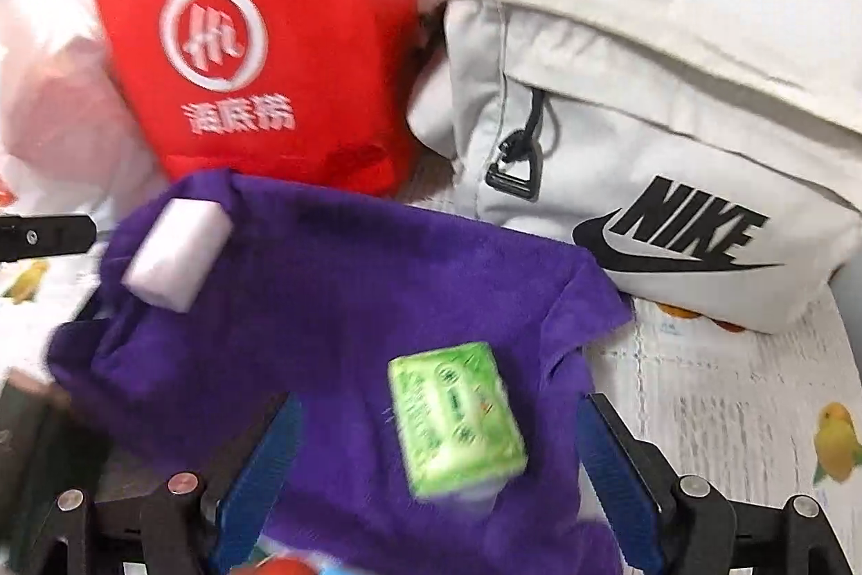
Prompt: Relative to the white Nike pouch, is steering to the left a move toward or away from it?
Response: away from

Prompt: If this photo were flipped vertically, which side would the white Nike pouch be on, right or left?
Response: right

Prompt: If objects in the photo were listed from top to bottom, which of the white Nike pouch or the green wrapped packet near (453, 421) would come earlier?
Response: the white Nike pouch

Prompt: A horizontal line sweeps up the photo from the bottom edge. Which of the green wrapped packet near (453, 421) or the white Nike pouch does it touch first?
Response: the green wrapped packet

